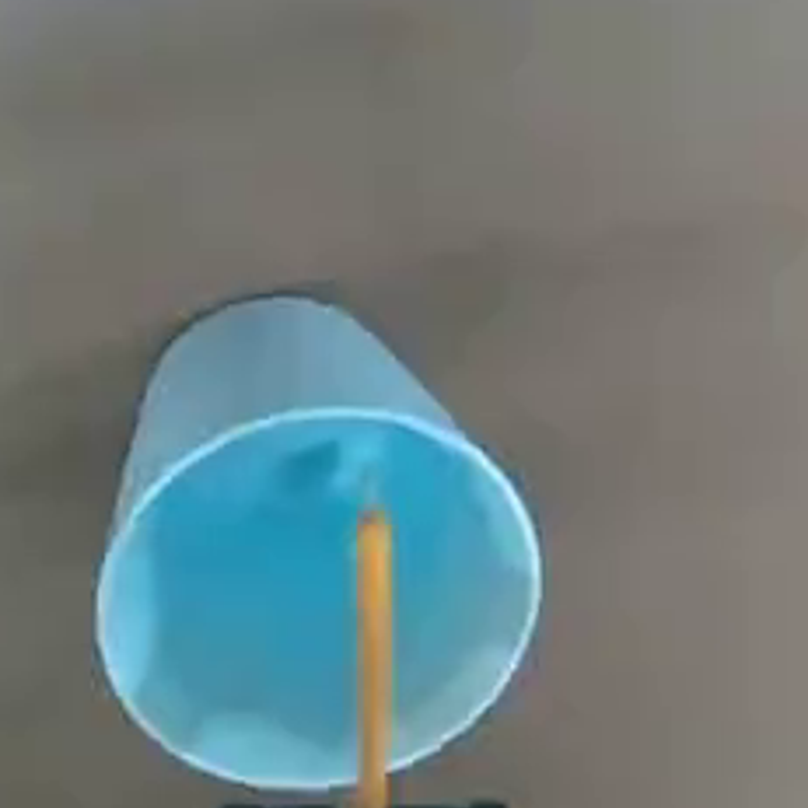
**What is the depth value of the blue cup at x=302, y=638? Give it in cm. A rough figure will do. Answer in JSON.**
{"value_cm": 27}

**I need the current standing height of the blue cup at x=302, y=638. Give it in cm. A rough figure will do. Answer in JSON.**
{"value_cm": 9}

